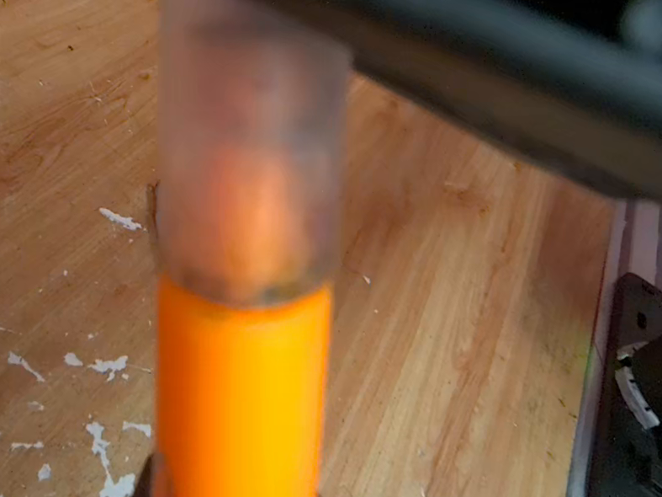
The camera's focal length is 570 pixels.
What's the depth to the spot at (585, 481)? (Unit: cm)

Depth: 38.9 cm.

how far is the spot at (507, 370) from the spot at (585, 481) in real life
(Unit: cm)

About 6.5 cm apart.

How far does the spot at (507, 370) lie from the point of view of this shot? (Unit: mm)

It's about 408 mm away.

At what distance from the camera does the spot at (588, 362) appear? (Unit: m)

I'd say 0.443 m.

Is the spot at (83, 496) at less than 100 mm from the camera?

No.

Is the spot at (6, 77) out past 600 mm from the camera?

No.

